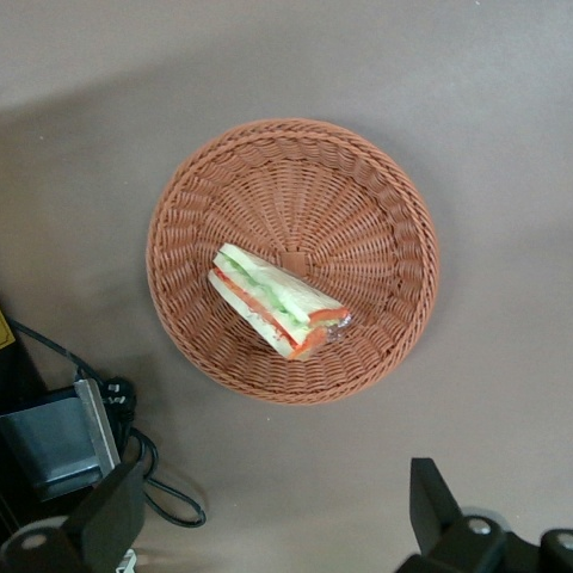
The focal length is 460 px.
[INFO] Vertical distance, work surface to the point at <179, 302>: 3.9 cm
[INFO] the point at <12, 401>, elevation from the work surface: 4.7 cm
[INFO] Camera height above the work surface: 50.6 cm
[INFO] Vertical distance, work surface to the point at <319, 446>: 0.0 cm
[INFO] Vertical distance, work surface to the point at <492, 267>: 0.0 cm
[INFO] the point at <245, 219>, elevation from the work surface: 1.7 cm
